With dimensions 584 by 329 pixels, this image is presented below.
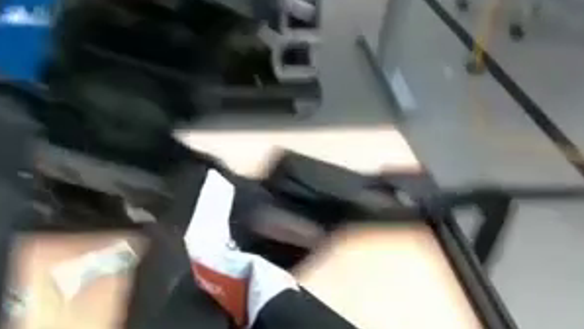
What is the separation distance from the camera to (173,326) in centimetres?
7.5

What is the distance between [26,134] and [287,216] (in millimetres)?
93

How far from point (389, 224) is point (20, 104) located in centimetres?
58.0

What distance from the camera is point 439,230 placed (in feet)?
2.360

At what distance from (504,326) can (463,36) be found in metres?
2.837

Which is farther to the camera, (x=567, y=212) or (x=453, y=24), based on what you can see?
(x=453, y=24)

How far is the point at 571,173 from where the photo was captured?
239.5 cm

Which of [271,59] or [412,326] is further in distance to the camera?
[271,59]

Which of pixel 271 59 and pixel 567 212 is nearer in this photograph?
pixel 567 212

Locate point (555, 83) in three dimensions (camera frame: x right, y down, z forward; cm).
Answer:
(108.1, -34.3, 295.8)

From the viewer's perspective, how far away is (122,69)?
7.94 inches

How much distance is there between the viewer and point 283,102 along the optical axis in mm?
2429

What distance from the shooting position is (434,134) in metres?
2.522

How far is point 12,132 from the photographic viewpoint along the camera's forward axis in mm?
172

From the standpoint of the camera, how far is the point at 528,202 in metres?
2.229

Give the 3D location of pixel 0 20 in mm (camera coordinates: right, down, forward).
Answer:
(-1047, -525, 2140)

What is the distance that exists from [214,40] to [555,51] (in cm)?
328.9
